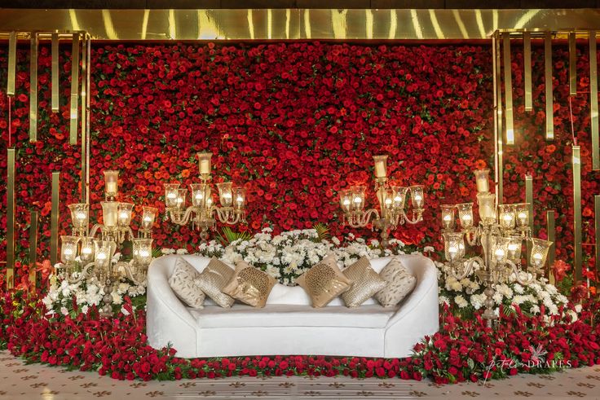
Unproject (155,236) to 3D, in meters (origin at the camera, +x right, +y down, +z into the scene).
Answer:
(-1.55, 0.39, 5.76)

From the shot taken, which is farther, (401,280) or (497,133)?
(497,133)

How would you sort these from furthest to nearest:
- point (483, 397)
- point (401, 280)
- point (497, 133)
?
point (497, 133) > point (401, 280) > point (483, 397)

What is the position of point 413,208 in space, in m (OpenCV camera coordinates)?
(1.01, 0.07, 4.79)

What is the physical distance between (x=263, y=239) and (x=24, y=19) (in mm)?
3512

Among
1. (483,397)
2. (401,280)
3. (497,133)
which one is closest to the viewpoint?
(483,397)

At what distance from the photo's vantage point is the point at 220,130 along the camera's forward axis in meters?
5.74

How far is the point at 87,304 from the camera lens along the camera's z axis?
429 centimetres

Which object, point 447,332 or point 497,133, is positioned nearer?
point 447,332

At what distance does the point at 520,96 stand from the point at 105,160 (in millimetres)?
4511

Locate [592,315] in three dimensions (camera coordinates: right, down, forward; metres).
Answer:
(2.37, 0.94, 4.37)

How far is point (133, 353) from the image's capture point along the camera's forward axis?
368 cm

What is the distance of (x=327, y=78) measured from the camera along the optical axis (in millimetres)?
5707

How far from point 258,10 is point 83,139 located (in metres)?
2.23

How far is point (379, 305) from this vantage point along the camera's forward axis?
4.17 m

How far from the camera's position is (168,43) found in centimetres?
582

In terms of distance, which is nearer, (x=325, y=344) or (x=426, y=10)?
(x=325, y=344)

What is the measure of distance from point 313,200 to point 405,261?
1.59 metres

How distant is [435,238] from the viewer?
5.75 meters

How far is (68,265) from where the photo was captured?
403 centimetres

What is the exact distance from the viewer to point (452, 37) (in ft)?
18.4

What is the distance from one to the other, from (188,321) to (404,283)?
1.60 meters

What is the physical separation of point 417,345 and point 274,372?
1001 mm
